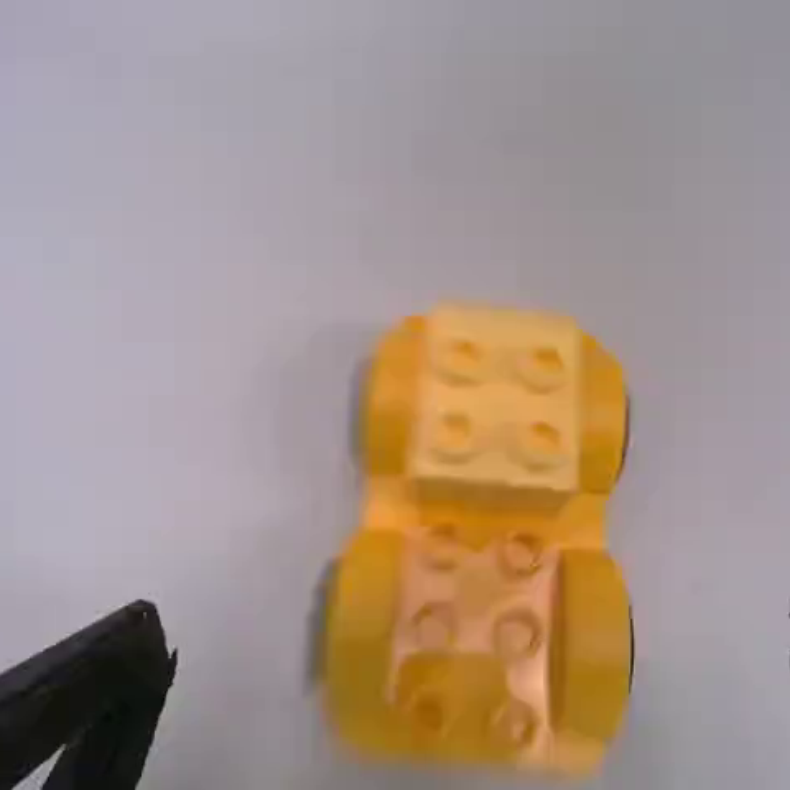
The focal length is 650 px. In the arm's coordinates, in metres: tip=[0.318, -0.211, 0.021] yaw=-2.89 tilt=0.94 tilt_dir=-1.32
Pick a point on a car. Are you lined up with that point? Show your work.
Car: pixel (599, 650)
Going straight down, the gripper lands at: (480, 657)
Offset right in the image ≈ 0.023 m
Offset up in the image ≈ 0.000 m
Image right, in the arm's axes = (cos(yaw), sin(yaw)) = (cos(-2.89), sin(-2.89)) = (-0.969, -0.249)
Image up, in the arm's axes = (-sin(yaw), cos(yaw)) = (0.249, -0.969)
Move = offset right × image right + offset up × image up = 0.023 × (-0.969, -0.249) + 0.000 × (0.249, -0.969) = (-0.022, -0.006) m
Target = tip + move = (0.318, -0.211) + (-0.022, -0.006) = (0.296, -0.217) m
Length of the move = √((-0.022)² + (-0.006)²) = 0.023 m
Lined up (within 0.02 m)? 0.023 ≥ 0.02, so no
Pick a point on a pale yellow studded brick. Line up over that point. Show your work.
Pale yellow studded brick: pixel (496, 397)
Going straight down, the gripper lands at: (480, 657)
Offset right in the image ≈ 0.004 m
Offset up in the image ≈ 0.048 m
Image right, in the arm's axes = (cos(yaw), sin(yaw)) = (cos(-2.89), sin(-2.89)) = (-0.969, -0.249)
Image up, in the arm's axes = (-sin(yaw), cos(yaw)) = (0.249, -0.969)
Move = offset right × image right + offset up × image up = 0.004 × (-0.969, -0.249) + 0.048 × (0.249, -0.969) = (0.008, -0.048) m
Target = tip + move = (0.318, -0.211) + (0.008, -0.048) = (0.326, -0.259) m
Length of the move = √(0.008² + (-0.048)²) = 0.049 m
Already lined up (within 0.02 m)? 0.049 ≥ 0.02, so no
